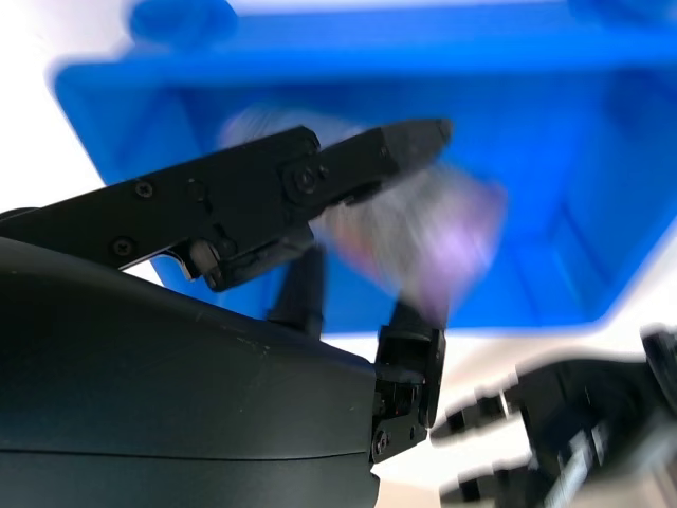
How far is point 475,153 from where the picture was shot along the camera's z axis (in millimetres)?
248

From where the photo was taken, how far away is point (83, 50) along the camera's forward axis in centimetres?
19.2
